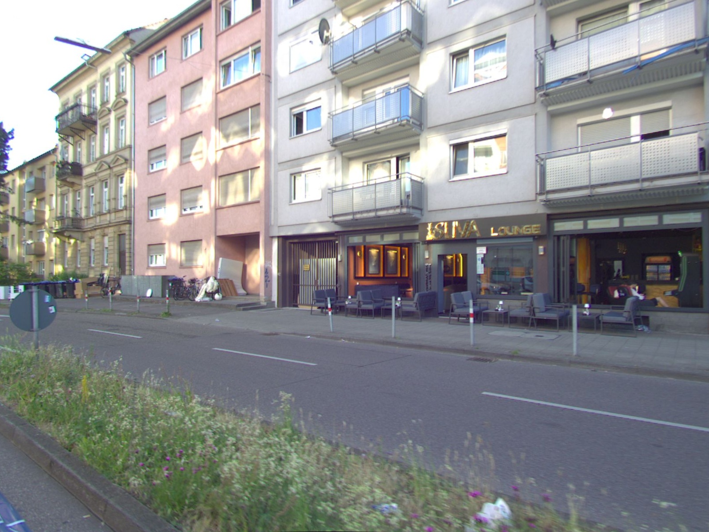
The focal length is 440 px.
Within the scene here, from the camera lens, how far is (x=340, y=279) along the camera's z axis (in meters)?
21.3

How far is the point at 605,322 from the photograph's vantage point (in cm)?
1219

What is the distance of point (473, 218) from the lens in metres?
14.1

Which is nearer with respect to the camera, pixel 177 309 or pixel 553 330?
pixel 553 330

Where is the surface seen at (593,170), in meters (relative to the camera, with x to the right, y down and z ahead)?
(6.36, -2.49, 12.18)

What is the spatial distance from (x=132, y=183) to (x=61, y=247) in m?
13.0

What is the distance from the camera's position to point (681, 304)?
13.9 meters

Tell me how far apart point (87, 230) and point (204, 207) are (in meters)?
14.5

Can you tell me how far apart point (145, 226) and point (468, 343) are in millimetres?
23321

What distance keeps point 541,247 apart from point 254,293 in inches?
575

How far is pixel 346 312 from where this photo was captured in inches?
623

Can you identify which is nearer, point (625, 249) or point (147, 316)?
point (625, 249)

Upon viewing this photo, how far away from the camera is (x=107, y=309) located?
20.5 m

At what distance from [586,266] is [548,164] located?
238 inches

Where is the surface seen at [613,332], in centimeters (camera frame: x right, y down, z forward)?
(632, 158, 1117)

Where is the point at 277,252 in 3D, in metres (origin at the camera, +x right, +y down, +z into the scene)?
(-3.48, -0.58, 19.79)

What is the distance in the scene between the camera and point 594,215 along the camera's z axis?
12301 millimetres

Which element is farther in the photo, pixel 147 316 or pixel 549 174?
pixel 147 316

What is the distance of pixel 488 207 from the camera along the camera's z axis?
1381 centimetres

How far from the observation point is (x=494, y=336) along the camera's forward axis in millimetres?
10960

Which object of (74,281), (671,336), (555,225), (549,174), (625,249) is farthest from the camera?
(74,281)

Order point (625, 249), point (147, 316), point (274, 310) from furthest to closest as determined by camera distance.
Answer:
1. point (274, 310)
2. point (147, 316)
3. point (625, 249)

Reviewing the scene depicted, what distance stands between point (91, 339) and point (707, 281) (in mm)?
15075
